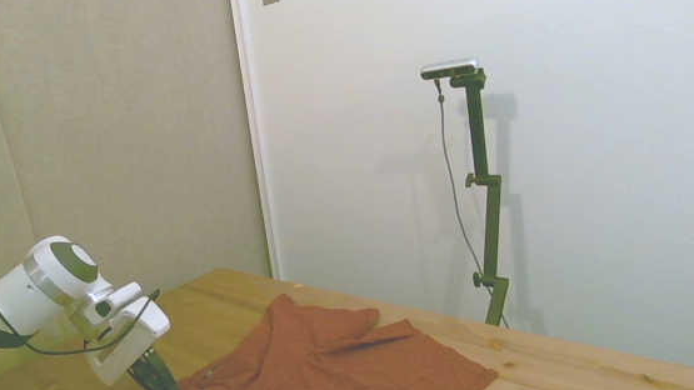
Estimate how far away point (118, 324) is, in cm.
80.9
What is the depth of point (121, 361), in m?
0.836
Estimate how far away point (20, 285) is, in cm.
71.9
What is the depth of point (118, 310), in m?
0.788
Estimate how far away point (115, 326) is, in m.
0.814
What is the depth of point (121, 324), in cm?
81.1
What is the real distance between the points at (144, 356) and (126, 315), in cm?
8.0
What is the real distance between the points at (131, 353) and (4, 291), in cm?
21.6
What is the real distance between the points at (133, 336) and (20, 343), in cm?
16.1
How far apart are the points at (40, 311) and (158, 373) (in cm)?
21.0
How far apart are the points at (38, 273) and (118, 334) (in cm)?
17.2
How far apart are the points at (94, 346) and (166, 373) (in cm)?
14.0
